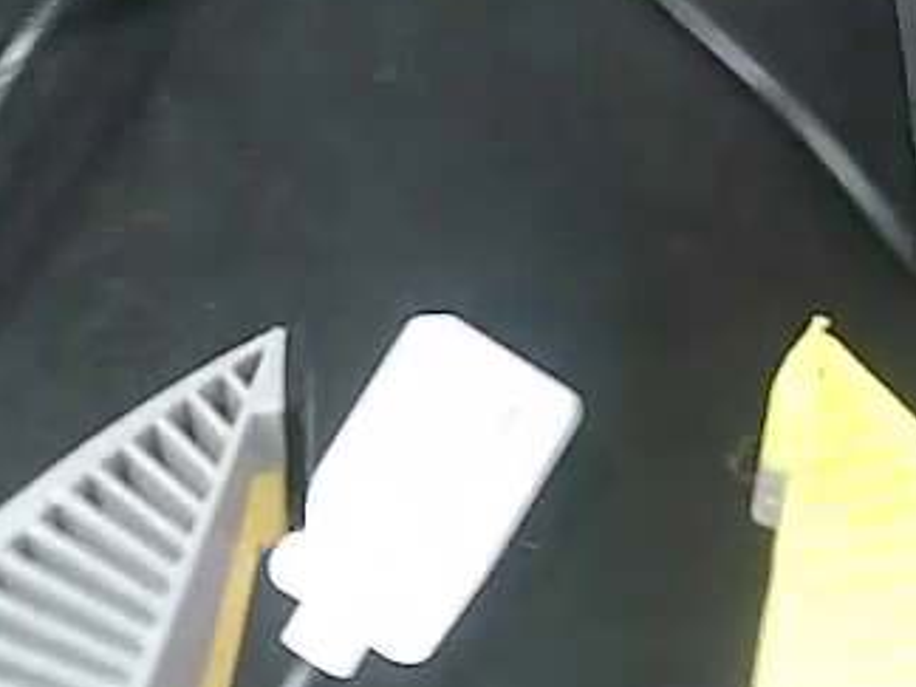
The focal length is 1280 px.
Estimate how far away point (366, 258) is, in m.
0.227
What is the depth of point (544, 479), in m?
0.218
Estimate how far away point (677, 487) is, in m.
0.219
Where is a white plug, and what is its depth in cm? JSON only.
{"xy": [425, 484], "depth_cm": 20.2}
